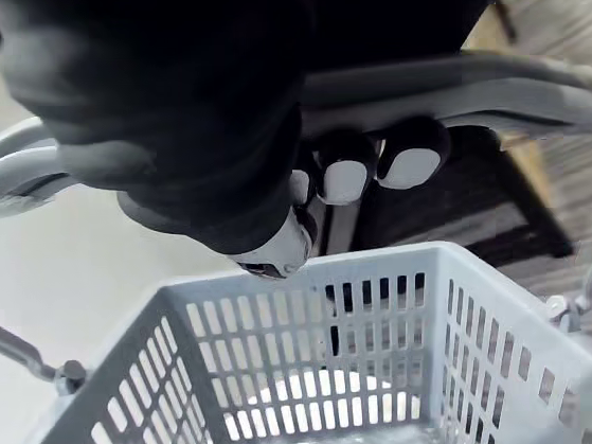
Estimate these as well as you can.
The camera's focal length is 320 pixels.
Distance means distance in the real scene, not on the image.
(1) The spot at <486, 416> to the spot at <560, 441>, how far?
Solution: 6 cm
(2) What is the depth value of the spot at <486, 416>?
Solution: 24 cm
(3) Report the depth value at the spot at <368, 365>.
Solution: 33 cm
